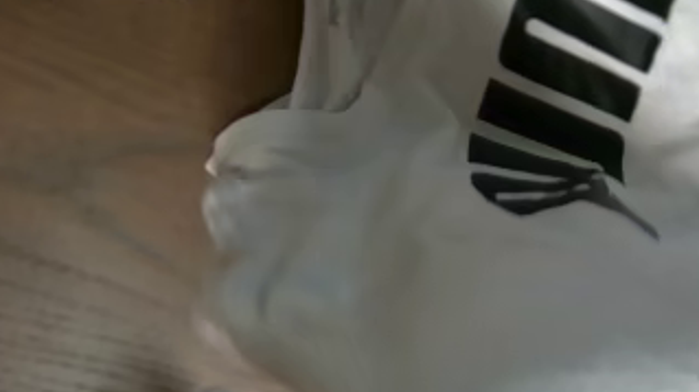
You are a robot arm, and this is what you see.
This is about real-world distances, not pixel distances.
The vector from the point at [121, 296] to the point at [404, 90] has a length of 166 mm.
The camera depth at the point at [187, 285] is 344 mm.
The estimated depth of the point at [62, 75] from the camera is 328 mm.
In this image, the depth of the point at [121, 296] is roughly 339 mm.
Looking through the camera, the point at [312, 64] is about 343 mm away.
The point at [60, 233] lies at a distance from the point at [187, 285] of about 62 mm.
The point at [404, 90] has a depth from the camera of 345 mm.
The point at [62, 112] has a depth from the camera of 329 mm.
